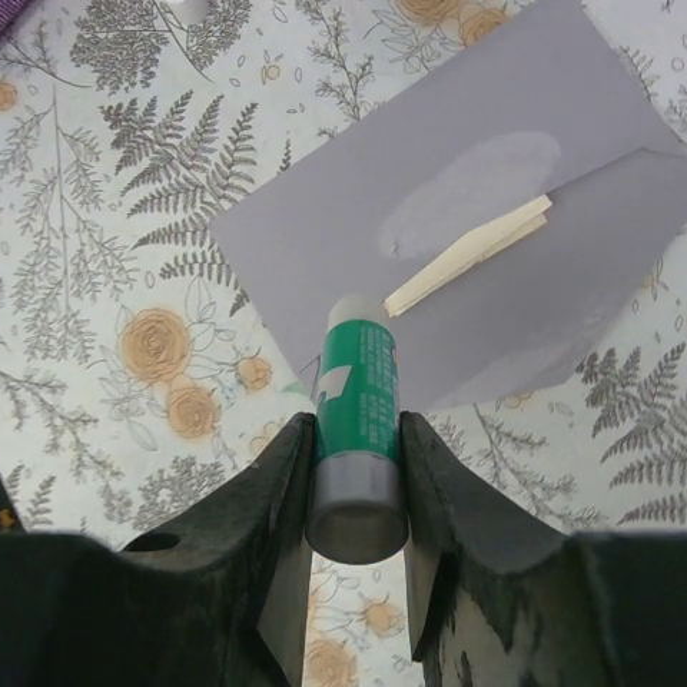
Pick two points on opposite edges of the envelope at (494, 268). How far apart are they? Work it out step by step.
Real span ≈ 16.7 cm
Endpoints: (384, 105), (567, 375)
Span in pixels = √((567 − 384)² + (375 − 105)²) = 326 px
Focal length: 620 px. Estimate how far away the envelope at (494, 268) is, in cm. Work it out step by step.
Depth = focal length × real span / span in pixels = 620 × 16.7 / 326 = 31.8 cm
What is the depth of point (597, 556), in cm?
3.3
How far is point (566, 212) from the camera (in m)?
0.307
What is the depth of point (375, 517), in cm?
11.2
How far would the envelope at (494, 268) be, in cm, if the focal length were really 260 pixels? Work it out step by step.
Depth = focal length × real span / span in pixels = 260 × 16.7 / 326 = 13.3 cm
